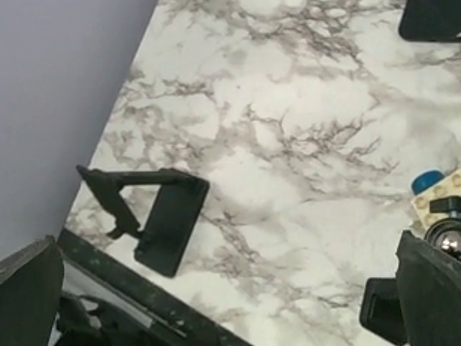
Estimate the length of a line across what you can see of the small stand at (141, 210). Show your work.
True size: about 11.6 cm
Edge pixels: (90, 190), (192, 231)
Size in pixels = sqrt((192 - 90)^2 + (231 - 190)^2) = 110 px
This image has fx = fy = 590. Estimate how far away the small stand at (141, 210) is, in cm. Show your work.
Distance from the camera = focal length * true size / size in pixels = 590 * 11.6 / 110 = 62.2 cm
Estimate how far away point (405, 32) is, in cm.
53.3
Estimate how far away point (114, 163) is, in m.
0.77
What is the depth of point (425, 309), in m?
0.12
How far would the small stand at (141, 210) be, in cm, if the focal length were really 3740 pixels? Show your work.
Distance from the camera = focal length * true size / size in pixels = 3740 * 11.6 / 110 = 394.4 cm
